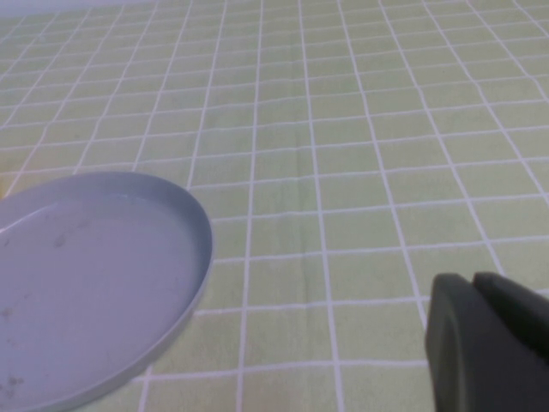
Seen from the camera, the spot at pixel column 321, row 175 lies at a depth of 40cm.
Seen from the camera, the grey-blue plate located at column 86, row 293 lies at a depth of 33cm.
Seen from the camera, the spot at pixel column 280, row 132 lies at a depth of 46cm.
